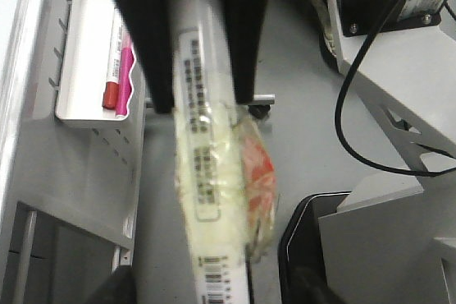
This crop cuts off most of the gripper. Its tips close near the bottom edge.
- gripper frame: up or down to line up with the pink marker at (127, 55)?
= up
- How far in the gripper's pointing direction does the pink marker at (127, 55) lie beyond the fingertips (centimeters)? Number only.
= 42.3
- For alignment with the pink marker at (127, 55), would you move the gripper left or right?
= left
